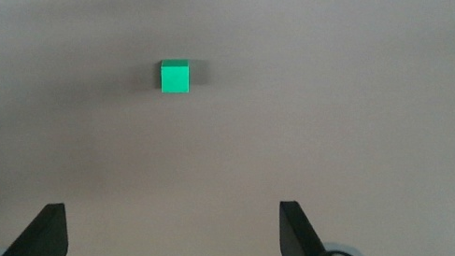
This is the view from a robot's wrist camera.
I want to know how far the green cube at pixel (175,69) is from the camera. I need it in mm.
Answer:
Maybe 460 mm.
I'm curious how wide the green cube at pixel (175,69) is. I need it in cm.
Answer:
Roughly 4 cm.
